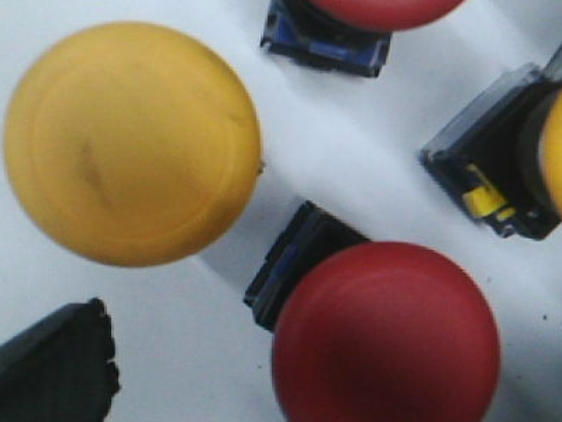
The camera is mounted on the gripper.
For a 0.7 inches opening, is the yellow button @ (134, 143) narrow enough? no
Find the depth of the yellow button @ (134, 143). (in inches) Just the number. 4.1
